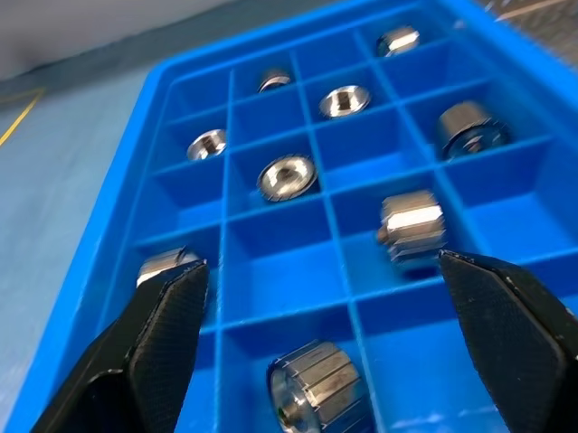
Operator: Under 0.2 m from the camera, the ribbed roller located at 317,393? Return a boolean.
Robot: True
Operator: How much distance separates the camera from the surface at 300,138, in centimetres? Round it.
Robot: Approx. 21 cm
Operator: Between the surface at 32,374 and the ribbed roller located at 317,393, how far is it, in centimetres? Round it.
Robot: Approx. 10 cm
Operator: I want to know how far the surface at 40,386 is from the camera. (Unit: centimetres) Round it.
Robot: Approx. 12 cm
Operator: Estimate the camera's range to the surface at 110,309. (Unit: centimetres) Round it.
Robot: Approx. 15 cm
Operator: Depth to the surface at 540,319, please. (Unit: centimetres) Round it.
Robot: Approx. 6 cm
